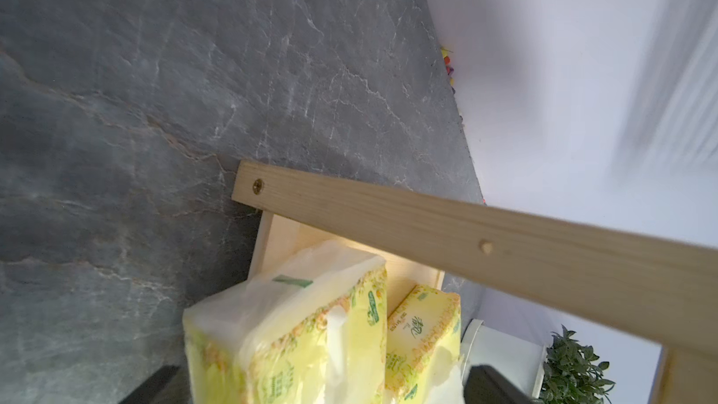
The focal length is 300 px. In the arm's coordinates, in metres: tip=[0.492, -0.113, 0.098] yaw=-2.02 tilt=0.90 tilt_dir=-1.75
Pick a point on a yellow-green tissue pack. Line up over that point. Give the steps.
Yellow-green tissue pack: at (286, 341)
Going straight down, the gripper lands at: (275, 350)
Offset right in the image ≈ 0.006 m
Offset up in the image ≈ -0.001 m
Image right, in the arm's axes = (cos(yaw), sin(yaw)) = (cos(-2.02), sin(-2.02)) = (-0.434, -0.901)
Image up, in the arm's axes = (-sin(yaw), cos(yaw)) = (0.901, -0.434)
Move = offset right * image right + offset up * image up = 0.006 * (-0.434, -0.901) + (-0.001) * (0.901, -0.434) = (-0.004, -0.005) m
Target = tip + move = (0.492, -0.113) + (-0.004, -0.005) = (0.488, -0.118) m
Distance to move = sqrt((-0.004)^2 + (-0.005)^2) = 0.006 m
Lined up before moving (within 0.02 m)? 0.006 < 0.02, so yes
